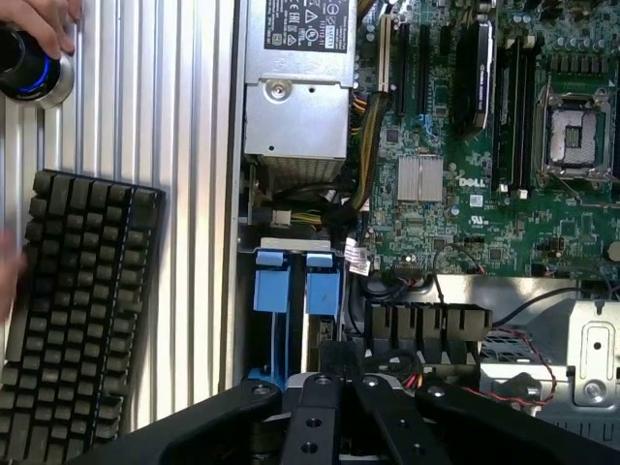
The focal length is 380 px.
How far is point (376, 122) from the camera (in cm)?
29.9
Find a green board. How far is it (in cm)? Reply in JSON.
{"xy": [455, 207], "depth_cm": 37.6}
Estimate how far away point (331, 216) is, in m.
0.313
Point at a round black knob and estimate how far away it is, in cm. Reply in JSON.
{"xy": [29, 63], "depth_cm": 35.3}
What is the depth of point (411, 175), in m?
0.374
